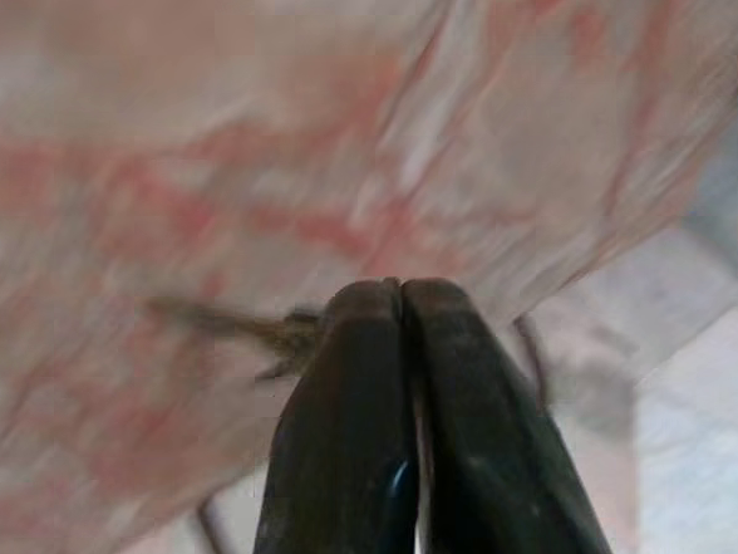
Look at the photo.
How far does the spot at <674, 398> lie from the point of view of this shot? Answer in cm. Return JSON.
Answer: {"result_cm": 77.3}
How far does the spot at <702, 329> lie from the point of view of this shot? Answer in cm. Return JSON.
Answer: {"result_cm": 81.9}
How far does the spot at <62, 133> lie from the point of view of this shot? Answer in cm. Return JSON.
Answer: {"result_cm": 19.6}
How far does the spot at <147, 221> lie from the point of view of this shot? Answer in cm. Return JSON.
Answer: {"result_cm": 24.3}
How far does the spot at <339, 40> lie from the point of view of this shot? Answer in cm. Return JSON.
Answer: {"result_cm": 22.7}
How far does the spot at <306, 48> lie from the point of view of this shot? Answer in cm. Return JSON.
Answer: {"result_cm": 22.1}
